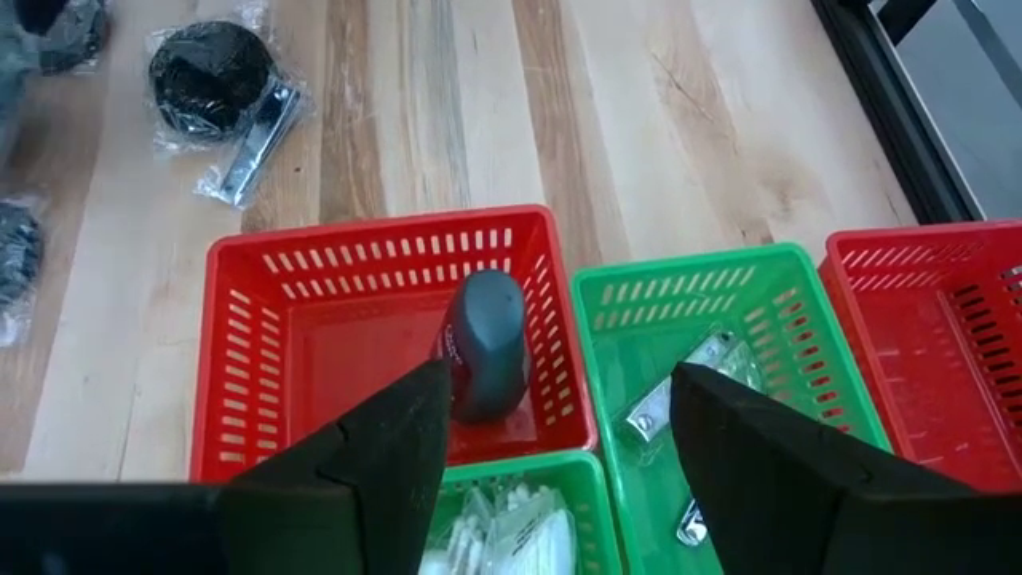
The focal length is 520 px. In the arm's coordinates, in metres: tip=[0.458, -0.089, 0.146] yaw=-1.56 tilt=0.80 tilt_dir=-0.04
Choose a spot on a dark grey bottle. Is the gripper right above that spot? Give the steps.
Dark grey bottle: pixel (486, 339)
Spot straight below the gripper: (527, 446)
Offset right in the picture: about -0.017 m
Offset up in the picture: about 0.024 m
Picture right, in the arm's axes = (cos(yaw), sin(yaw)) = (cos(-1.56), sin(-1.56)) = (0.011, -1.000)
Picture up, in the arm's axes = (-sin(yaw), cos(yaw)) = (1.000, 0.011)
Move = offset right * picture right + offset up * picture up = -0.017 * (0.011, -1.000) + 0.024 * (1.000, 0.011) = (0.024, 0.017) m
Goal = tip + move = (0.458, -0.089) + (0.024, 0.017) = (0.482, -0.072) m
Distance to move = sqrt(0.024^2 + 0.017^2) = 0.029 m
Lined up (within 0.02 m)? 0.029 >= 0.02, so no
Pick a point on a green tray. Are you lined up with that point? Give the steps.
Green tray: pixel (751, 304)
Spot straight below the gripper: (527, 446)
Offset right in the picture: about 0.119 m
Offset up in the picture: about 0.077 m
Picture right, in the arm's axes = (cos(yaw), sin(yaw)) = (cos(-1.56), sin(-1.56)) = (0.011, -1.000)
Picture up, in the arm's axes = (-sin(yaw), cos(yaw)) = (1.000, 0.011)
Move = offset right * picture right + offset up * picture up = 0.119 * (0.011, -1.000) + 0.077 * (1.000, 0.011) = (0.078, -0.118) m
Goal = tip + move = (0.458, -0.089) + (0.078, -0.118) = (0.536, -0.207) m
Distance to move = sqrt(0.078^2 + (-0.118)^2) = 0.141 m
Lined up (within 0.02 m)? 0.141 >= 0.02, so no
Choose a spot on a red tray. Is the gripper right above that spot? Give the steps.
Red tray: pixel (254, 326)
Spot straight below the gripper: (527, 446)
Offset right in the picture: about -0.125 m
Offset up in the picture: about 0.056 m
Picture right, in the arm's axes = (cos(yaw), sin(yaw)) = (cos(-1.56), sin(-1.56)) = (0.011, -1.000)
Picture up, in the arm's axes = (-sin(yaw), cos(yaw)) = (1.000, 0.011)
Move = offset right * picture right + offset up * picture up = -0.125 * (0.011, -1.000) + 0.056 * (1.000, 0.011) = (0.055, 0.126) m
Goal = tip + move = (0.458, -0.089) + (0.055, 0.126) = (0.513, 0.037) m
Distance to move = sqrt(0.055^2 + 0.126^2) = 0.137 m
Lined up (within 0.02 m)? 0.137 >= 0.02, so no
